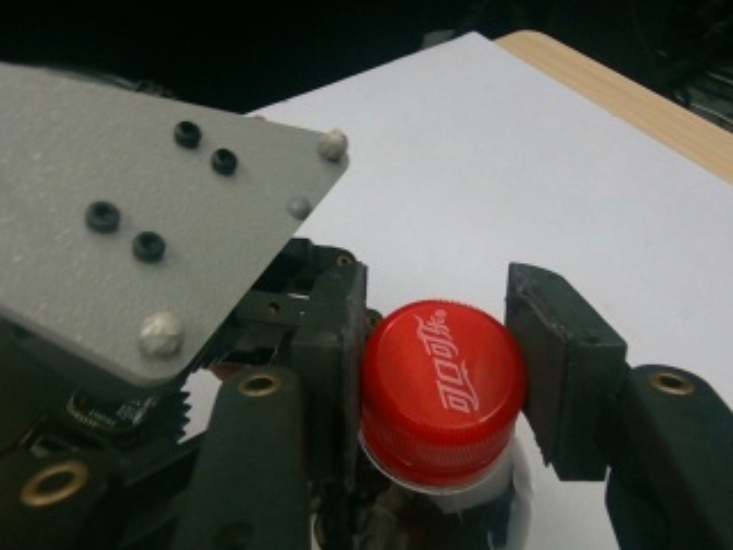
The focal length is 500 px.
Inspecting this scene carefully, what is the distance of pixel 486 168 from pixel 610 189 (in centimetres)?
10.0

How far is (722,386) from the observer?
11.08 inches

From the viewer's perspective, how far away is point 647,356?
0.296m

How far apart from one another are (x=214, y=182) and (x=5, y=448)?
57 mm

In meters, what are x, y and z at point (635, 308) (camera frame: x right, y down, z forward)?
(0.178, 0.022, 0.319)

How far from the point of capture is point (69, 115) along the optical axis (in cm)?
6.4

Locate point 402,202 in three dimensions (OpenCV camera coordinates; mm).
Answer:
(28, -56, 390)

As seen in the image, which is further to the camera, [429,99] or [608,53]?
[608,53]

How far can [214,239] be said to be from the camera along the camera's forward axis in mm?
68

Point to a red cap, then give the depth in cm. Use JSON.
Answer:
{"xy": [440, 374], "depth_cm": 9.9}

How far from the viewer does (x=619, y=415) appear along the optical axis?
0.272 feet

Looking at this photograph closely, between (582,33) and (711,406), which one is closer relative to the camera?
(711,406)

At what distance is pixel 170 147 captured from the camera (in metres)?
0.069

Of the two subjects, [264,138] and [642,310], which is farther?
[642,310]

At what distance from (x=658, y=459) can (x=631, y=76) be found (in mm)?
1667

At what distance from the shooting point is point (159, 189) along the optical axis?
0.066 meters

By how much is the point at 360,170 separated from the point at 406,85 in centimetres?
13.4

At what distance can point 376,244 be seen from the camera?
36.5 cm
